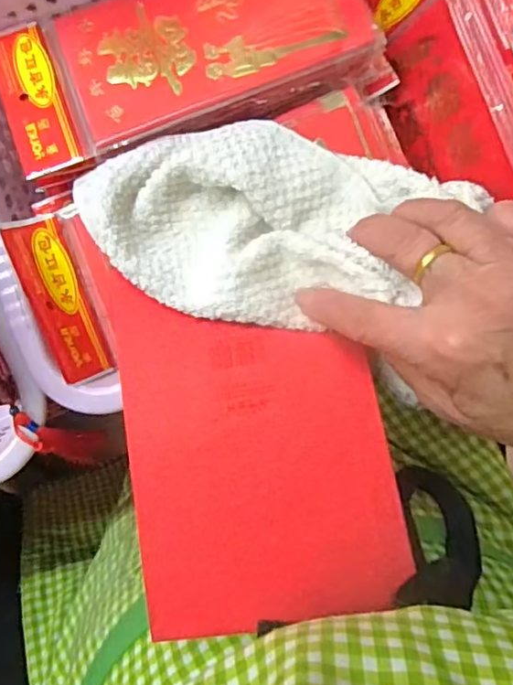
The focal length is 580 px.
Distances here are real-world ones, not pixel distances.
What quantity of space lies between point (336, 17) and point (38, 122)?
0.572ft

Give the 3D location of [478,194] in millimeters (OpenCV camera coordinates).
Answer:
(98, -69, 286)

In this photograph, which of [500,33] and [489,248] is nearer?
[489,248]

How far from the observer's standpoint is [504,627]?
0.802 feet

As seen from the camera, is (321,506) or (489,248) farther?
(321,506)

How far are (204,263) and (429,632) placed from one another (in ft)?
0.61

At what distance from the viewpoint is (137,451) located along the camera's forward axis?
29.0 centimetres

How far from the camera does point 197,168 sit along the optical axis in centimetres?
29.0

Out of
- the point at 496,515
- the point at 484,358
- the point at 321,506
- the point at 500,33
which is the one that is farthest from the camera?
the point at 496,515

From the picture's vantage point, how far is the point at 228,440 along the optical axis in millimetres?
295

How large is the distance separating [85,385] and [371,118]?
0.23 m

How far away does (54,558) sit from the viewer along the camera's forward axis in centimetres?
51.6

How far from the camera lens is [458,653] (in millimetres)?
228

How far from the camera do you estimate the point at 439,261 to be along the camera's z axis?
25.2 centimetres

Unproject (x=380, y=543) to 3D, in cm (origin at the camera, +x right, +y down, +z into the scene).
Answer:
(5.4, 9.2, 28.7)

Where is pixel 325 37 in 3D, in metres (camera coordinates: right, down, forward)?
(0.035, -0.169, 0.321)

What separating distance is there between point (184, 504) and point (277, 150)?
0.18 m

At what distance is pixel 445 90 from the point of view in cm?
34.1

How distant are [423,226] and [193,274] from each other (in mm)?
112

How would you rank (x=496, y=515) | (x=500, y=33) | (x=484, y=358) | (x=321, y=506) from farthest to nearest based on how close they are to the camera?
1. (x=496, y=515)
2. (x=500, y=33)
3. (x=321, y=506)
4. (x=484, y=358)

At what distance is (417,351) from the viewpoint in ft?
0.83

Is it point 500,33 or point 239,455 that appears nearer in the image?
point 239,455

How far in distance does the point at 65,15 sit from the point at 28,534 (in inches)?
18.22
